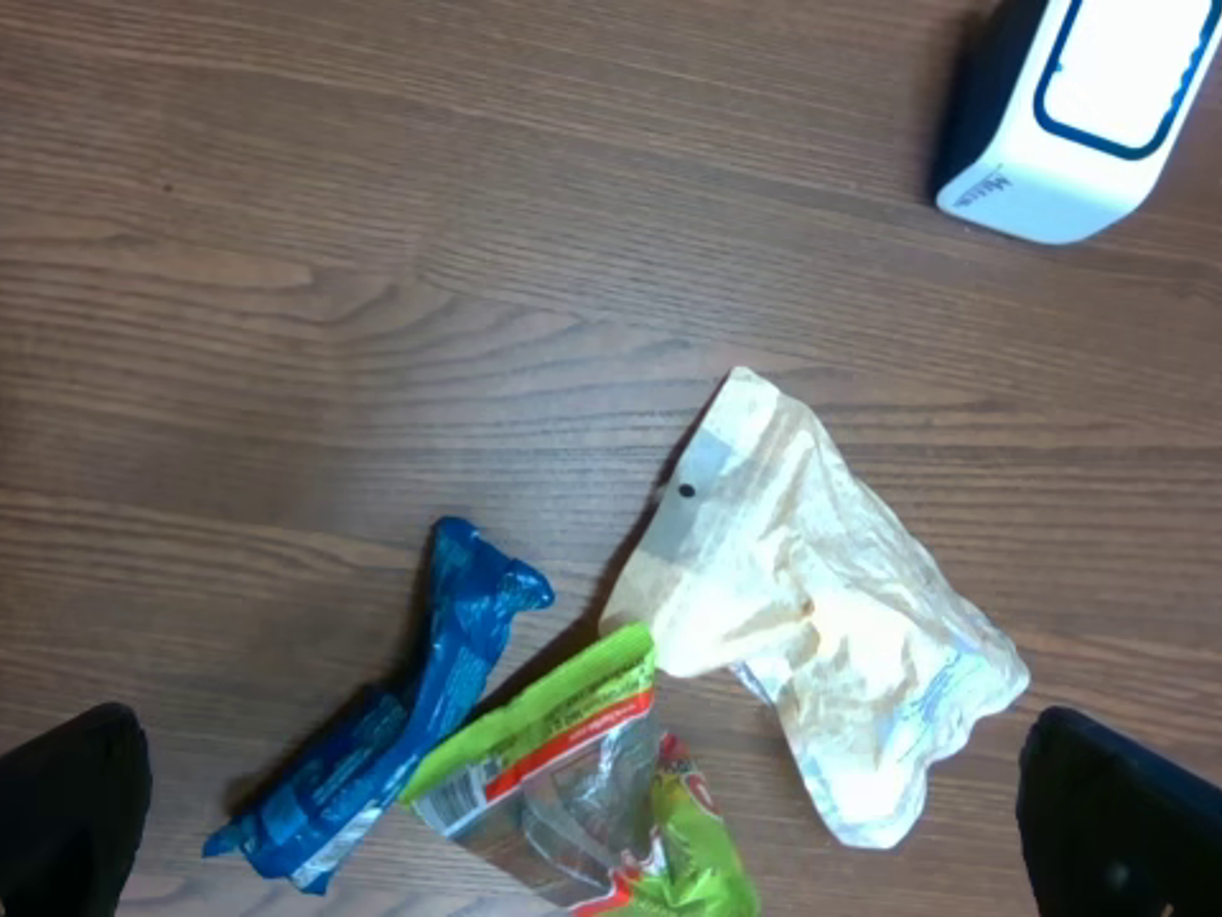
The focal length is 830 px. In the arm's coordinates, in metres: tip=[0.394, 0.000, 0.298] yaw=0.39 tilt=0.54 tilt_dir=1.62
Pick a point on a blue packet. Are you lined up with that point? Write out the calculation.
Blue packet: pixel (299, 829)
Where the gripper would land: (446, 566)
Gap right in the picture ~ -0.060 m
Gap up in the picture ~ -0.108 m
Picture right, in the arm's axes = (cos(yaw), sin(yaw)) = (cos(0.39), sin(0.39)) = (0.925, 0.380)
Picture up, in the arm's axes = (-sin(yaw), cos(yaw)) = (-0.380, 0.925)
Move = gap right * picture right + gap up * picture up = -0.060 * (0.925, 0.380) + (-0.108) * (-0.380, 0.925) = (-0.014, -0.123) m
Target = tip + move = (0.394, 0.000) + (-0.014, -0.123) = (0.380, -0.123) m
Distance to move = sqrt((-0.014)**2 + (-0.123)**2) = 0.124 m
Lined up (within 0.02 m)? 0.124 >= 0.02, so no
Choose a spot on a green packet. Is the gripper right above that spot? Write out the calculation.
Green packet: pixel (558, 788)
Where the gripper would land: (446, 566)
Gap right in the picture ~ 0.047 m
Gap up in the picture ~ -0.091 m
Picture right, in the arm's axes = (cos(yaw), sin(yaw)) = (cos(0.39), sin(0.39)) = (0.925, 0.380)
Picture up, in the arm's axes = (-sin(yaw), cos(yaw)) = (-0.380, 0.925)
Move = gap right * picture right + gap up * picture up = 0.047 * (0.925, 0.380) + (-0.091) * (-0.380, 0.925) = (0.078, -0.066) m
Target = tip + move = (0.394, 0.000) + (0.078, -0.066) = (0.472, -0.066) m
Distance to move = sqrt(0.078**2 + (-0.066)**2) = 0.102 m
Lined up (within 0.02 m)? 0.102 >= 0.02, so no
